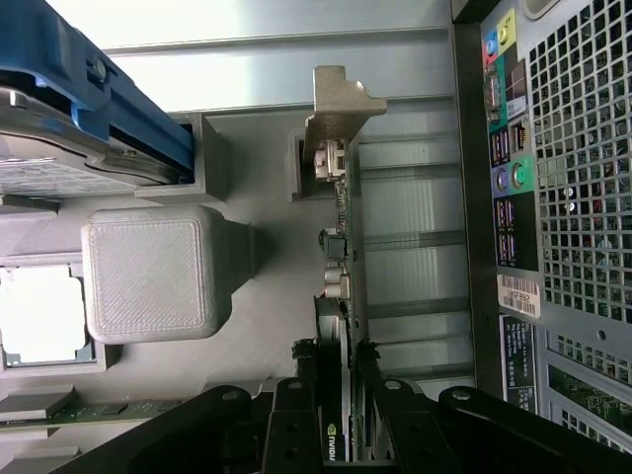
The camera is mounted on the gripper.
Q1. Distance of the raised grey block located at column 153, row 273 from the lens? A rough figure will do. Answer in a sentence.
A1. The raised grey block located at column 153, row 273 has a depth from the camera of 80 millimeters.

Q2. Does the gap between the lens and the holder located at column 211, row 163 exceed 270 millimeters?
A2. no

Q3. What's nearer the camera in this picture, the gpu located at column 343, row 252 or the point at column 238, row 398? Answer in a sentence.
A3. Between the gpu located at column 343, row 252 and the point at column 238, row 398, the one that comes first in depth is the point at column 238, row 398.

Q4. I want the one farther from the camera, the point at column 134, row 256 or the point at column 314, row 361. Answer in a sentence.
A4. Of the point at column 134, row 256 and the point at column 314, row 361, the more remote from the camera is the point at column 314, row 361.

Q5. Measure the straight-line distance from the holder located at column 211, row 163 to the raised grey block located at column 153, row 273. A rough figure will do. Answer in a sentence.
A5. As the crow flies, the holder located at column 211, row 163 to the raised grey block located at column 153, row 273 is 122 millimeters.

Q6. please estimate depth for the point at column 538, row 154
A rough figure will do. Answer in a sentence.
A6. Looking through the camera, the point at column 538, row 154 is about 169 millimeters away.

Q7. From the camera, how far is the point at column 293, row 127? A rough figure will do. Answer in a sentence.
A7. Seen from the camera, the point at column 293, row 127 lies at a depth of 221 millimeters.

